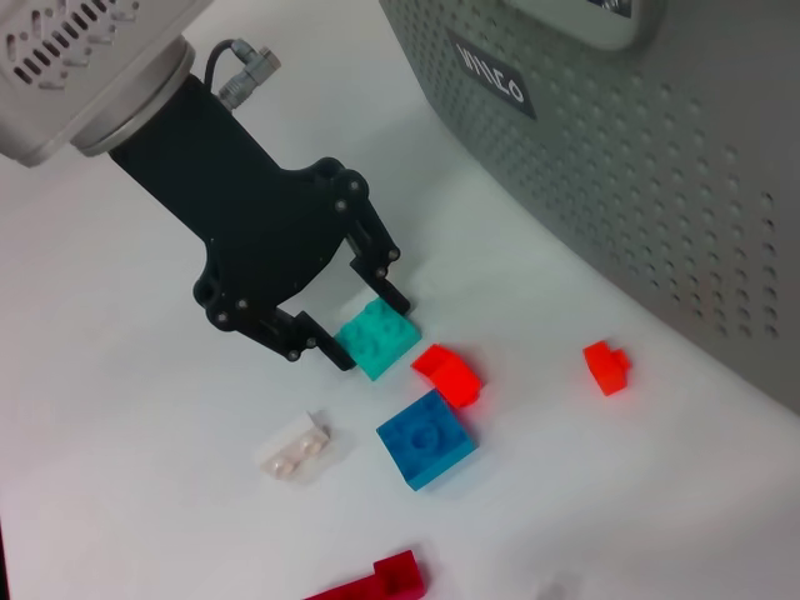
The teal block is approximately 0.031 metres in width.
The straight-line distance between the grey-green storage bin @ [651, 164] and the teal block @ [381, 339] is 0.169 metres.
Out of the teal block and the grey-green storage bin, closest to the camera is the grey-green storage bin.
